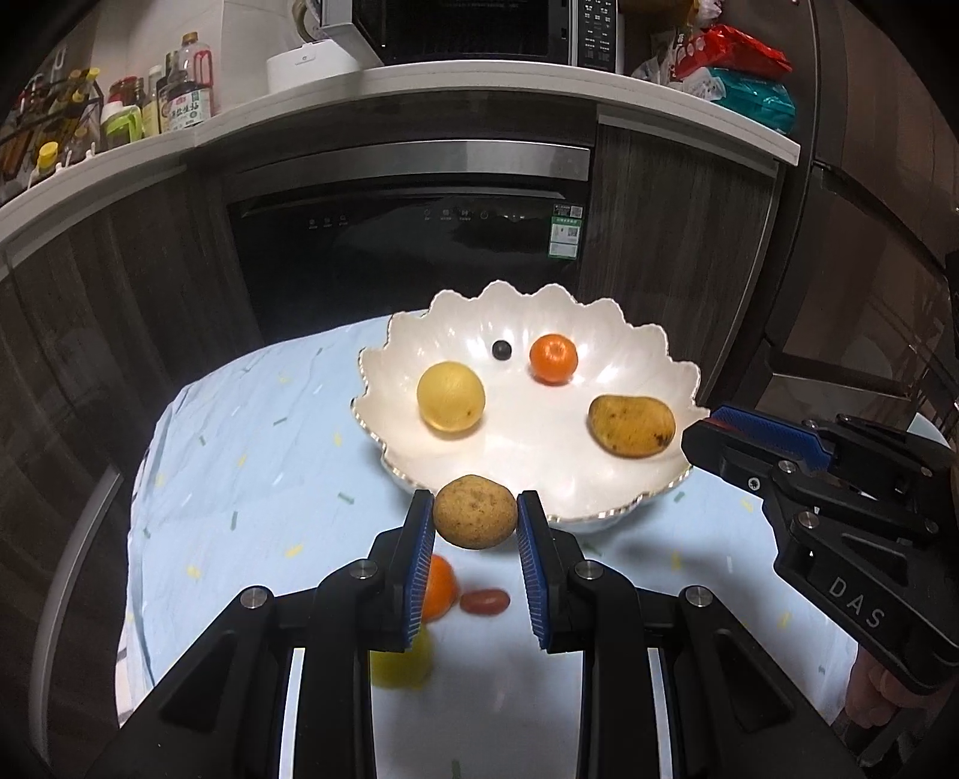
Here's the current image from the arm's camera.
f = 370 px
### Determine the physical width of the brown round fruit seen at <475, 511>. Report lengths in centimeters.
2.6 cm

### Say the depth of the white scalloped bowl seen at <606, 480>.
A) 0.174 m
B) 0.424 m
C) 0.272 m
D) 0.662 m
C) 0.272 m

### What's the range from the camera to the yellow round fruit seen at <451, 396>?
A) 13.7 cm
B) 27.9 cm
B) 27.9 cm

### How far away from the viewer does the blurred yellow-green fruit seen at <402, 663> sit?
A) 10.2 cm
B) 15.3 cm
B) 15.3 cm

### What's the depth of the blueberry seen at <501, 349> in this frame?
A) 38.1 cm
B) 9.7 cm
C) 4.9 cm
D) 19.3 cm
A) 38.1 cm

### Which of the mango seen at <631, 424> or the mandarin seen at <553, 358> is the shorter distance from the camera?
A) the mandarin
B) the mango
B) the mango

